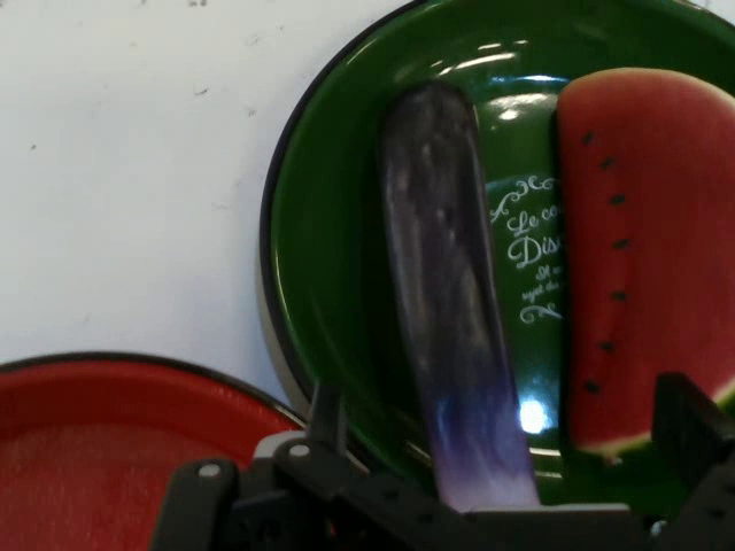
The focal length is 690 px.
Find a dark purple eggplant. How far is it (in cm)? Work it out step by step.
Pixel: (443, 286)
Endpoints: (397, 308), (495, 292)
Size in the image = √((495 - 397)² + (308 - 292)²) = 99 px
Physical size ≈ 3.2 cm
Depth = focal length × physical size / size in the image = 690 × 3.2 / 99 = 22.3 cm
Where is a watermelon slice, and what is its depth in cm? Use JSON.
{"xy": [650, 251], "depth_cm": 24.7}
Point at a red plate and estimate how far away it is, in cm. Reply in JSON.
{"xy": [103, 449], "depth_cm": 24.8}
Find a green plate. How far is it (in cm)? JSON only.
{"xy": [333, 286], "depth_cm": 26.9}
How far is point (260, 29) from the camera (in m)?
0.326
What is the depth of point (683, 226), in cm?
24.2
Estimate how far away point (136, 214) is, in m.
0.295
